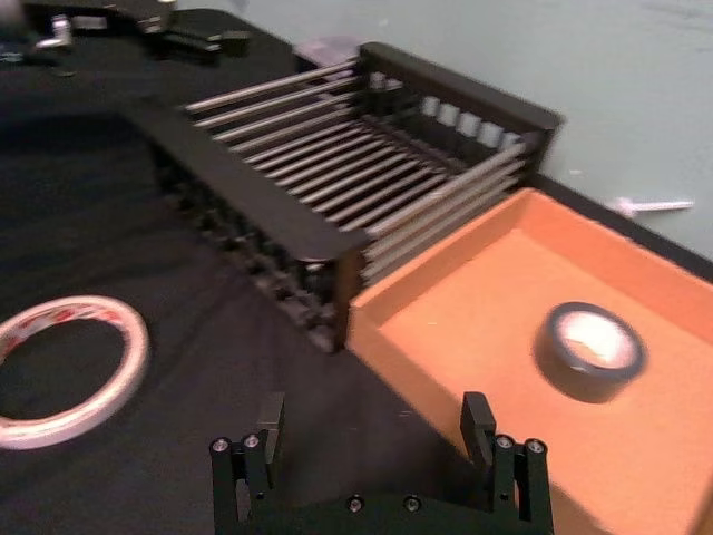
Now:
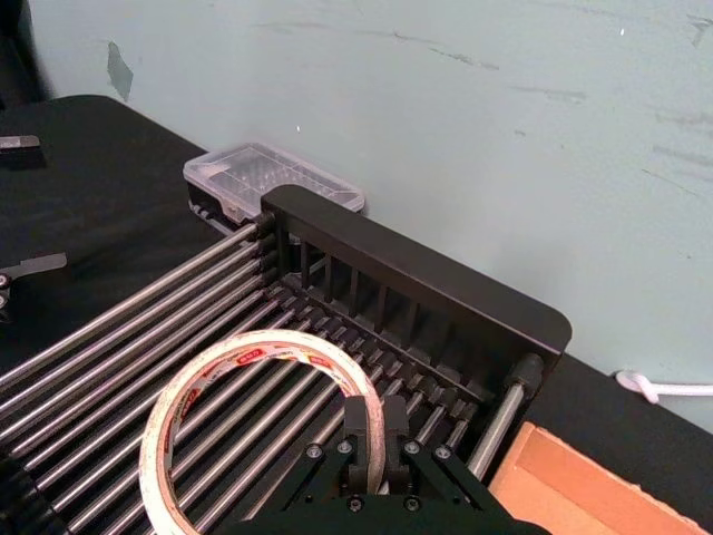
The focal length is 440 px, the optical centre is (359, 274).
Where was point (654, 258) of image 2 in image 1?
[637, 96]
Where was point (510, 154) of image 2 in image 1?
[542, 23]
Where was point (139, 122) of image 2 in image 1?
[250, 29]
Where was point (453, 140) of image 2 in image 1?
[501, 17]
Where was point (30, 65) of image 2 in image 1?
out of view
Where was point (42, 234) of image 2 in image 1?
[187, 85]
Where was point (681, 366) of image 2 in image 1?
[652, 188]
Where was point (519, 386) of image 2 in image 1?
[521, 143]
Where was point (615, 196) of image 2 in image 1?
[613, 48]
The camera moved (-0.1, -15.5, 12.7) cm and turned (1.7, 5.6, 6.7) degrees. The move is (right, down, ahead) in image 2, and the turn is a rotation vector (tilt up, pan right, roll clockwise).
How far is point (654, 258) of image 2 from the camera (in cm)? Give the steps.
Match in image 1: (637, 96)
Lens distortion: small
Without the rotation = (637, 96) rotated by (-1.7, -5.6, -6.7) degrees = (557, 93)
Parallax in y = 93 - 258 = -165 px
Pixels from centre = 93 - 274 = -181 px
Depth = (focal length * move down - pixels from centre * move ahead) / parallax = (440 * (-15.5) - (-181) * 12.7) / (-165) = (-6820 - (-2298.7)) / (-165) = -4521.3 / (-165) = 27.4 cm
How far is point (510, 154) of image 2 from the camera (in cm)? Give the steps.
Match in image 1: (542, 23)
Lens distortion: small
Without the rotation = (542, 23) rotated by (-1.7, -5.6, -6.7) degrees = (463, 31)
Parallax in y = 31 - 154 = -123 px
Pixels from centre = 31 - 274 = -243 px
Depth = (focal length * move down - pixels from centre * move ahead) / parallax = (440 * (-15.5) - (-243) * 12.7) / (-123) = (-6820 - (-3086.1)) / (-123) = -3733.9 / (-123) = 30.4 cm
